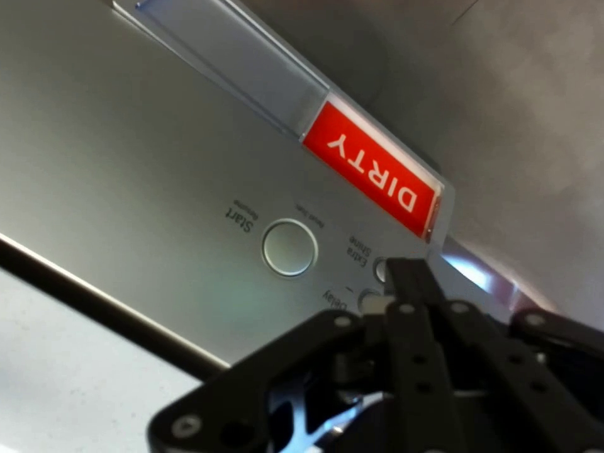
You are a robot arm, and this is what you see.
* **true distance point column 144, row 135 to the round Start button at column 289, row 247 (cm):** 7
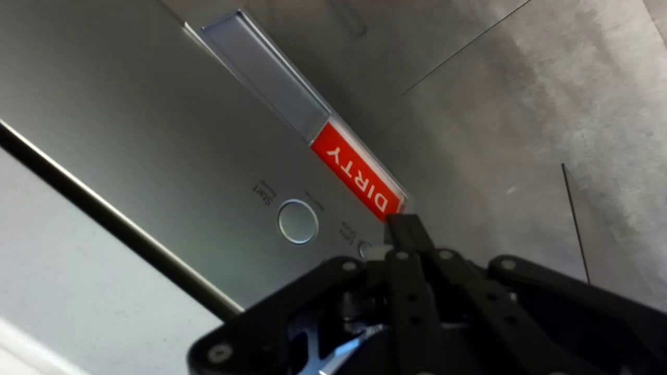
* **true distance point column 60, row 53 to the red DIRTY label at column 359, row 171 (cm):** 16
